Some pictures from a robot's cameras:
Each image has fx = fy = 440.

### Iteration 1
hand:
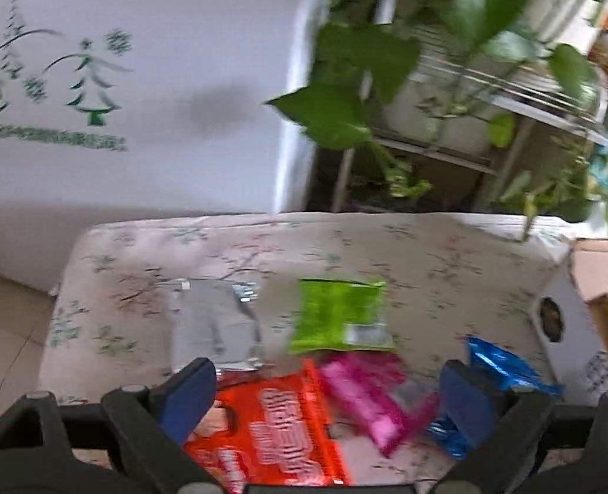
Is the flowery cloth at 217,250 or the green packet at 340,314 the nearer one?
the green packet

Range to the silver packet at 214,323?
28.8 cm

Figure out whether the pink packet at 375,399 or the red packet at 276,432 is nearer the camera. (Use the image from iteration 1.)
the red packet


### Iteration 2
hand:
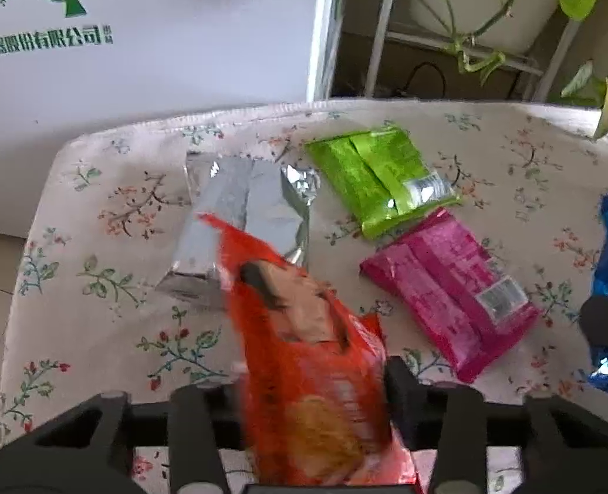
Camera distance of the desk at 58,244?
22.6 cm

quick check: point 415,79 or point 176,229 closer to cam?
point 176,229

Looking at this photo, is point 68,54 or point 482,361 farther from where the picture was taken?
point 68,54

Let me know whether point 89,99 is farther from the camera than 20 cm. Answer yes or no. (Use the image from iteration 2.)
yes

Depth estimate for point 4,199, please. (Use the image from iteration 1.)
47.9 cm

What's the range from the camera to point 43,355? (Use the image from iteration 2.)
18.2 cm

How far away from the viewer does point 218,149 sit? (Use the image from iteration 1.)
37.9 cm

